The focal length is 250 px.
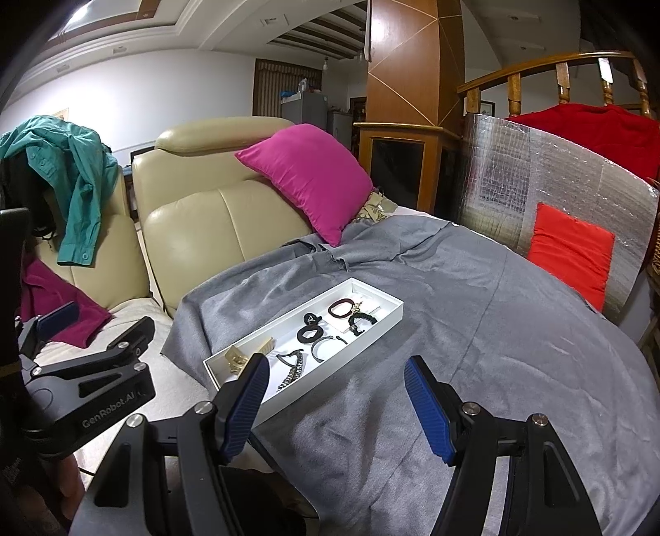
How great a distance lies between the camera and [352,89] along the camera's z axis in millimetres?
4380

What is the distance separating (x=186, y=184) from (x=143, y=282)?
0.32 meters

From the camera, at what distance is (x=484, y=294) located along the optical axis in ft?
1.97

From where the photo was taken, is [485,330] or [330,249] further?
[330,249]

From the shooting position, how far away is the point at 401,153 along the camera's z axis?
987mm

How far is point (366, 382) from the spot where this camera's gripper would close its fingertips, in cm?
25.6

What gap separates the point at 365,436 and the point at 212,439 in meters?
0.27

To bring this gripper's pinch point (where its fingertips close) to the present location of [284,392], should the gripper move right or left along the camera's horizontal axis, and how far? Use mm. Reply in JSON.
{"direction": "left", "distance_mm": 69}

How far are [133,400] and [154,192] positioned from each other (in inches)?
28.25

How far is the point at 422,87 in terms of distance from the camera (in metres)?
0.76

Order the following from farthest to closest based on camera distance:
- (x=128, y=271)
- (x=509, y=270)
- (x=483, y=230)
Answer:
1. (x=483, y=230)
2. (x=509, y=270)
3. (x=128, y=271)

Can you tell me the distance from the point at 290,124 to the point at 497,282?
2.915 ft

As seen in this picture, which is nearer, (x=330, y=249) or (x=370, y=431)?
(x=370, y=431)

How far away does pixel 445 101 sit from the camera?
79.1 centimetres

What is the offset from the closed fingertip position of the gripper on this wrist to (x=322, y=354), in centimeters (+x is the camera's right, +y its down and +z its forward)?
(-2.0, 7.0, 28.3)

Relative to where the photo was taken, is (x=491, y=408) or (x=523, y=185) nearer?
(x=491, y=408)

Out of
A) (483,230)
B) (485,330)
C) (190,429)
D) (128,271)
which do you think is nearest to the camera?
(190,429)

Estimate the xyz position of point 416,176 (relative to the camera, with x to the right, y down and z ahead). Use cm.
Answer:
(36.1, -50.0, 98.9)

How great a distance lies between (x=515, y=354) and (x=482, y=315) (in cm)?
13.6

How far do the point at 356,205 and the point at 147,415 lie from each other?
30.98 inches

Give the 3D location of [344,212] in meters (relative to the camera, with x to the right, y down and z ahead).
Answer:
(0.030, -0.231, 0.732)

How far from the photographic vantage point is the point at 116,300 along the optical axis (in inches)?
19.57

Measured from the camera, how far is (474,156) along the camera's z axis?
91.9 centimetres

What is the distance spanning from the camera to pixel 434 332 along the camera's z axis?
0.46 m

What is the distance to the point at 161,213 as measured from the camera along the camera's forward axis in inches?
21.07

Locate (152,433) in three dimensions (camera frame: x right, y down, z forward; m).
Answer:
(-0.070, 0.055, 0.067)

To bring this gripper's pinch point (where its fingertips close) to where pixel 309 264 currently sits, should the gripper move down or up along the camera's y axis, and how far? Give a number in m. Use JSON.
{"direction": "up", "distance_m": 0.101}
